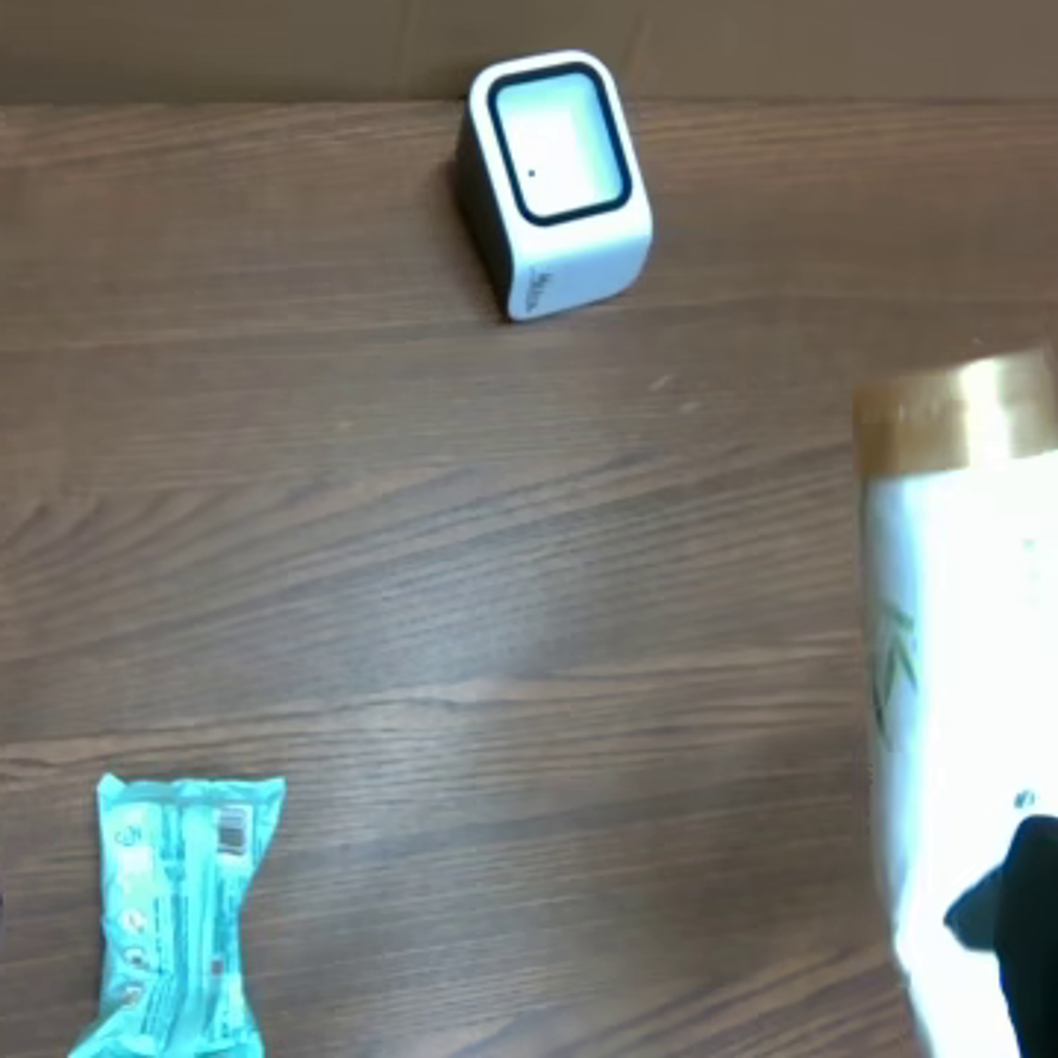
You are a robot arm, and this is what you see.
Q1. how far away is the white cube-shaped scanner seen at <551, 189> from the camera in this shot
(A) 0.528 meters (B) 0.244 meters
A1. A

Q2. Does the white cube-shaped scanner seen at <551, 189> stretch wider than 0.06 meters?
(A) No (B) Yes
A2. B

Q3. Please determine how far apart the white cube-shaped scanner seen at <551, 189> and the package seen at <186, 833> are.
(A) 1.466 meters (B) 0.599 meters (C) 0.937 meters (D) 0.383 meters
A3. D

